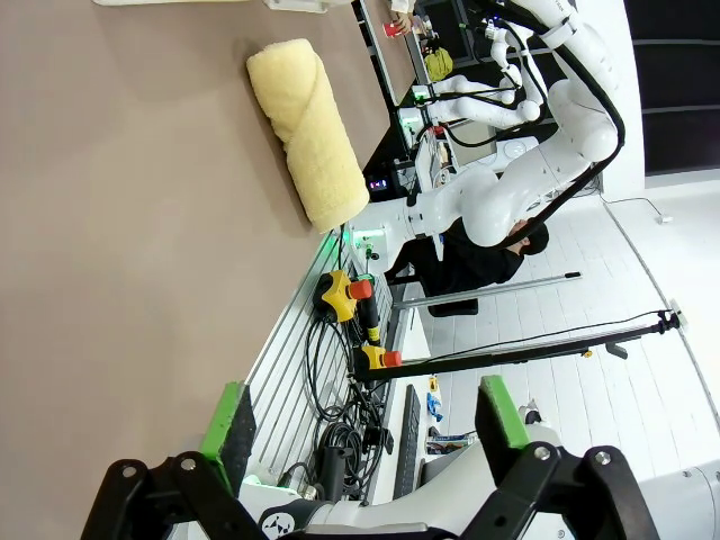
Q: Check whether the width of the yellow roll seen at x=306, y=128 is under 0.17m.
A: Yes
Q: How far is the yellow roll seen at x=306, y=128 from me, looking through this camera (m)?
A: 0.410m
